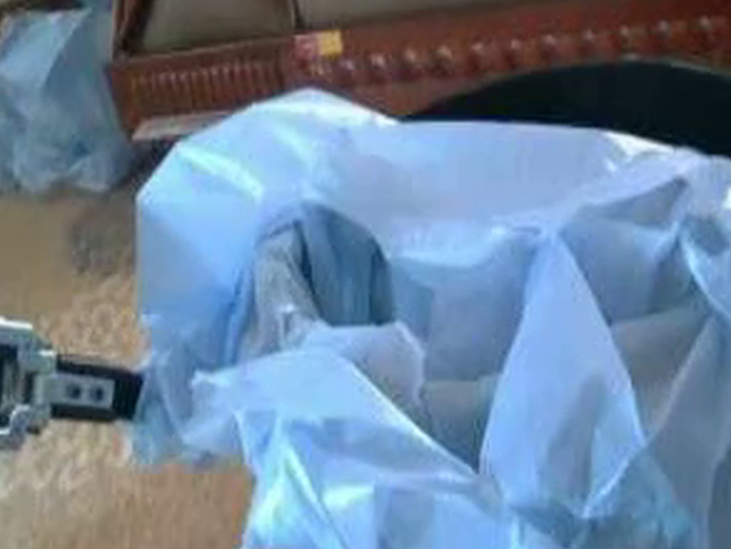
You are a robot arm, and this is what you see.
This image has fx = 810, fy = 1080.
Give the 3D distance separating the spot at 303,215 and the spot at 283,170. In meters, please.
0.017 m
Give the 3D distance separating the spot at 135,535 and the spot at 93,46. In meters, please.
0.678 m
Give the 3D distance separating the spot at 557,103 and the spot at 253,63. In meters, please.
0.642 m
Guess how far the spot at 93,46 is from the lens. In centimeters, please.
121.0 cm
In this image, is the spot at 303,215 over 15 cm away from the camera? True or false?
True
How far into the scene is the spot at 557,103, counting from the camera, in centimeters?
41.0 cm
